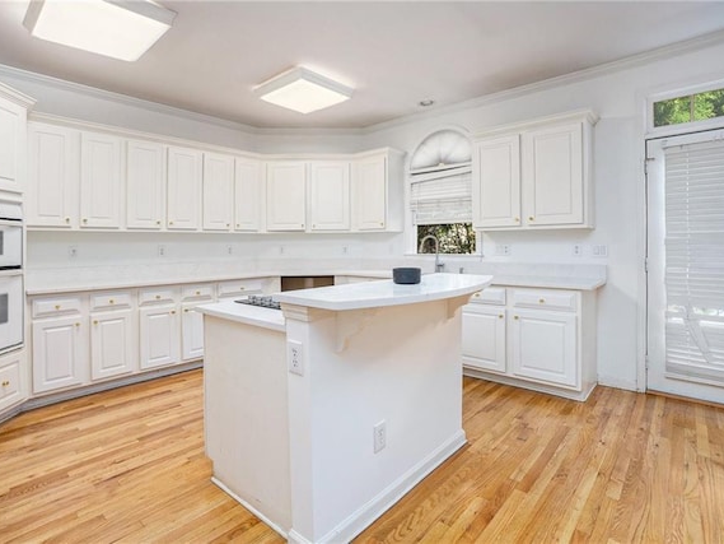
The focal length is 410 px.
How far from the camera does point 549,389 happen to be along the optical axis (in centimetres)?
337

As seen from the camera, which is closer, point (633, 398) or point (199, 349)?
point (633, 398)

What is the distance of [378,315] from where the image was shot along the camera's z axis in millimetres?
1829

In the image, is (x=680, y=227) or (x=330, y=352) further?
(x=680, y=227)

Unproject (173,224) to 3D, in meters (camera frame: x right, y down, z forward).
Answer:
(-1.91, -0.48, 4.06)

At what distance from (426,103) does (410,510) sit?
387 centimetres

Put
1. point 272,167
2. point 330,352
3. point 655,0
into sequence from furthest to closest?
point 272,167 > point 655,0 > point 330,352

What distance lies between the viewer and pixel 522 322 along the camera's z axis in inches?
134

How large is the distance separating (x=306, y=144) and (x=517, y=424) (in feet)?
13.3

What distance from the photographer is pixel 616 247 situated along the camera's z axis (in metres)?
3.49

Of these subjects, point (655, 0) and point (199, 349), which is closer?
point (655, 0)

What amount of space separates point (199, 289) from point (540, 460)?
10.6 feet

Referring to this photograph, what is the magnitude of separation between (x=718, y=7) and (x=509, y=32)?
1271mm

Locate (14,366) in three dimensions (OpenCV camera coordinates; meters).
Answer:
(-2.45, 0.66, 2.80)

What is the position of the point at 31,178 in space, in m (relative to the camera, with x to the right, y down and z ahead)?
(-2.64, -0.74, 3.16)

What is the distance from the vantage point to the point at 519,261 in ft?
13.2

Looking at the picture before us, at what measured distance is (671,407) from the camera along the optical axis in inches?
122

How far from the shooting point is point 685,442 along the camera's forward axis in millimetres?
2530

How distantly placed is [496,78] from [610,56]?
2.87 feet

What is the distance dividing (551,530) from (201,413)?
2332 millimetres

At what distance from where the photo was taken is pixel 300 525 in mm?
1587

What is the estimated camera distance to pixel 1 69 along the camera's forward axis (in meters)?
3.27

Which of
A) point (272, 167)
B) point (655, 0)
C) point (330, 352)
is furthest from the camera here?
point (272, 167)
